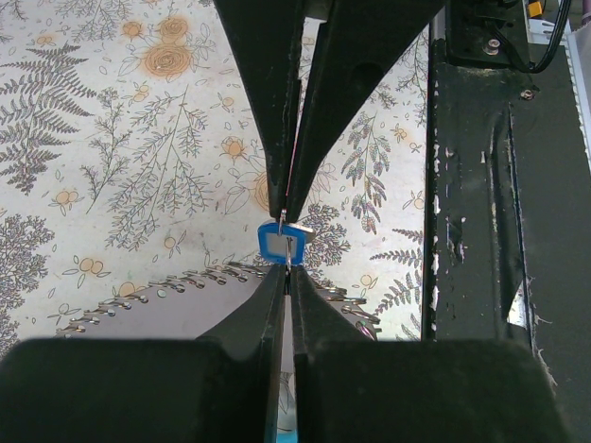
(1) What is the depth value of the point at (157,274)? (Unit: cm) A rough figure will do.
Solution: 25
(2) Estimate, in the real 3D scene, the distance from the point at (420,43) to the point at (396,79). (Unit: cm) A rough figure will do.
Solution: 5
(3) Tell me if the point at (523,282) is beyond 54 centimeters from the camera. Answer yes or no.
Solution: no
(4) Compare the depth of the point at (396,79) and the point at (506,190); which is closer to the camera?
Solution: point at (506,190)
(5) Pick the nearer of the point at (259,315) and the point at (131,100).
Solution: point at (259,315)
(6) Range to the point at (420,43)? (Unit: cm) A rough figure will do.
Solution: 34
